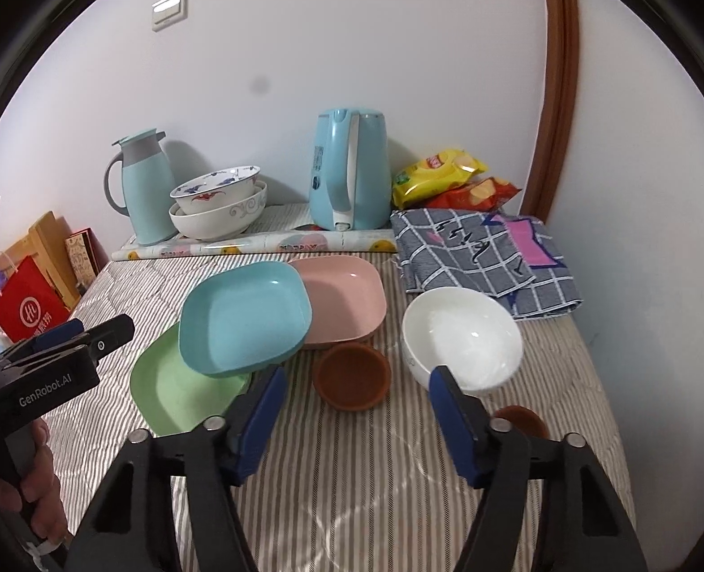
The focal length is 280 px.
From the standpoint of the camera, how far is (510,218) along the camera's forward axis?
395mm

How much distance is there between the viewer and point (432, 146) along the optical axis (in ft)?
1.647

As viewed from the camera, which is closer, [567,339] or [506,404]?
[506,404]

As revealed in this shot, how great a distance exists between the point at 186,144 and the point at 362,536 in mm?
717

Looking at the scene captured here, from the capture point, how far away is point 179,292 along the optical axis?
1.225ft

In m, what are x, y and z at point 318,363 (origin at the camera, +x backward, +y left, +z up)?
(-0.254, 0.032, -0.073)

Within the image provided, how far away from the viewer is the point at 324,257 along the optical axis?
14.75 inches

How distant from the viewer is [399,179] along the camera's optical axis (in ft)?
1.542

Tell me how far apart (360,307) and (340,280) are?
0.055 m

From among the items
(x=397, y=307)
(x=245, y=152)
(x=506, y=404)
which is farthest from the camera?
(x=245, y=152)

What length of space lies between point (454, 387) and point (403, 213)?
336 millimetres

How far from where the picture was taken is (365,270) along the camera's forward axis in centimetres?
36.3

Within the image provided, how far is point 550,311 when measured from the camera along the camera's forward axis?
317mm

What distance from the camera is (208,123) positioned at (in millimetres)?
454

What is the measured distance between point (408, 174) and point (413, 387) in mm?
378

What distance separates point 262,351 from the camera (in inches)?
9.94

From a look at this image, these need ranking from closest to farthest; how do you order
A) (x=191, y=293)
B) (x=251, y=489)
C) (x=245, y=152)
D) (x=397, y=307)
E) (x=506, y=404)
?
1. (x=251, y=489)
2. (x=506, y=404)
3. (x=191, y=293)
4. (x=397, y=307)
5. (x=245, y=152)

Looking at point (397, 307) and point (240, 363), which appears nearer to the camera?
point (240, 363)

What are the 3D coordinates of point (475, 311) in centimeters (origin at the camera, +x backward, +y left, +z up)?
(-27.9, -13.4, -2.7)

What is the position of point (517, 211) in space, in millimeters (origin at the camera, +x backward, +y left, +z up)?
(-584, -412, 191)

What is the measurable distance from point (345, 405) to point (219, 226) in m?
0.348

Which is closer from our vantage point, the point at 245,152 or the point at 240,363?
the point at 240,363

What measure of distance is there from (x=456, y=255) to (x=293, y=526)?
14.37 inches
